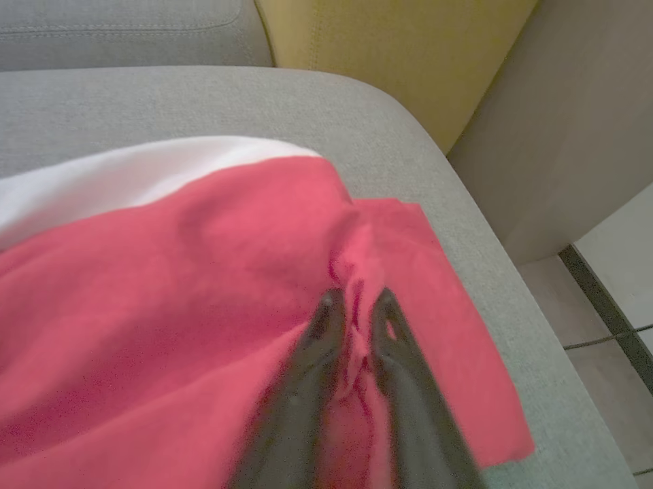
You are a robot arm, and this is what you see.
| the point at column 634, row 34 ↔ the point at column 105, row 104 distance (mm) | 493 |
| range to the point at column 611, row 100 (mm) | 359 |
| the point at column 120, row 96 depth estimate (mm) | 258 |
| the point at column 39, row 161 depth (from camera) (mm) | 202 |
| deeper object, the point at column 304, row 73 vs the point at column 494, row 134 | point at column 494, row 134 |
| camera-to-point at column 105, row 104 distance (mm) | 247 |
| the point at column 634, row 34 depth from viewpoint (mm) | 326 |
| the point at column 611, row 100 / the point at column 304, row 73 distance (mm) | 342 |
